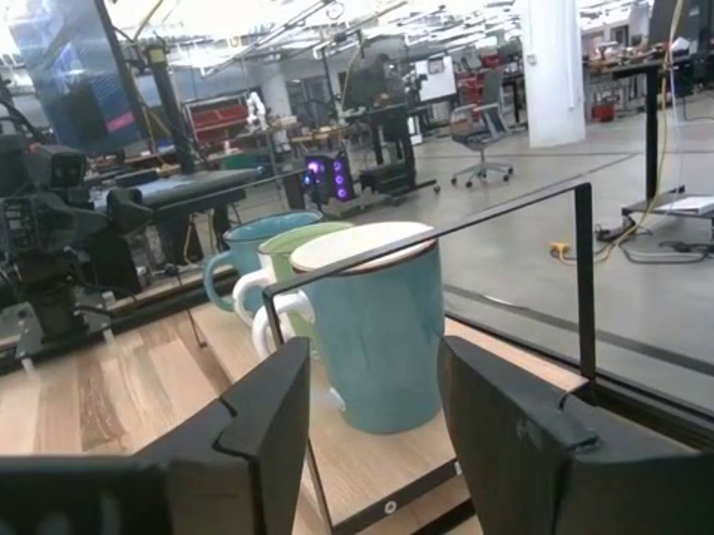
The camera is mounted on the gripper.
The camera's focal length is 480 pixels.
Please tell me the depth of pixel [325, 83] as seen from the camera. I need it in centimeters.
~492.3 cm
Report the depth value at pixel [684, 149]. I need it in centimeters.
~399.0 cm
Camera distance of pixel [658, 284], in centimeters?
~241.2 cm
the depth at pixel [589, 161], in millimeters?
~4799 mm
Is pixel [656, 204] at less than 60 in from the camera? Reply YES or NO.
NO
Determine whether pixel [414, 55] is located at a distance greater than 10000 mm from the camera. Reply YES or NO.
NO
